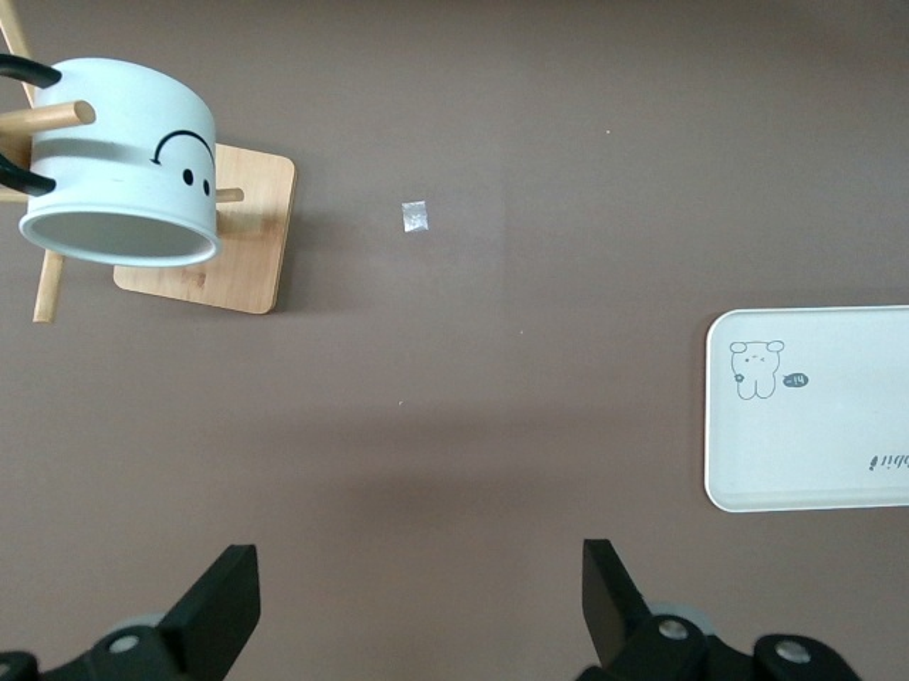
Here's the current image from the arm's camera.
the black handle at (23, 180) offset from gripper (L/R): left by 7.7 inches
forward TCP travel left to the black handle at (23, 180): 4.1 inches
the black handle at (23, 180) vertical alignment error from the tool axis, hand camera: up by 5.2 inches
